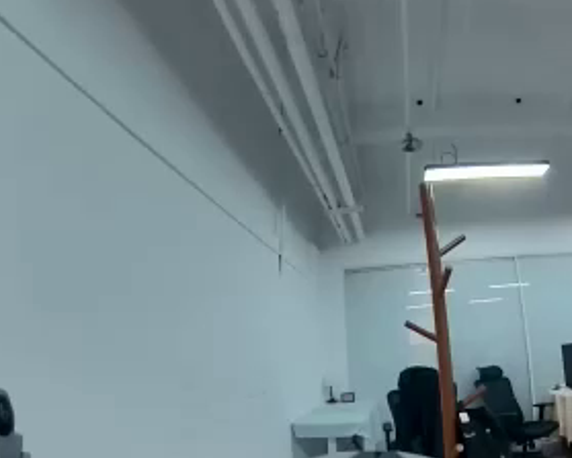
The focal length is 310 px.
Straight-line distance, the spot at (327, 48) to the spot at (343, 109)?
[1] 3.9 ft [2] 1.8 ft

2

how much further is the spot at (427, 15) than the spot at (218, 321) from the cam
[1] 1.5 ft [2] 2.8 ft

1

How far is the spot at (427, 15) from the spot at (218, 321)?
[1] 5.4 ft [2] 8.7 ft [3] 13.9 ft [4] 22.2 ft

2

Determine the distance from the spot at (142, 159) to the spot at (398, 233).
[1] 10.0 ft [2] 5.5 ft

1

Along the viewing direction, how far away is the spot at (343, 109)?
[1] 17.3 ft [2] 35.9 ft [3] 74.6 ft [4] 8.3 ft

4

What's the range from the camera to the spot at (327, 48)?
[1] 1.6 ft [2] 3.4 ft [3] 6.9 ft

3

Give the depth of the spot at (398, 233) relative to the camera.
[1] 8.4 ft [2] 12.0 ft

2

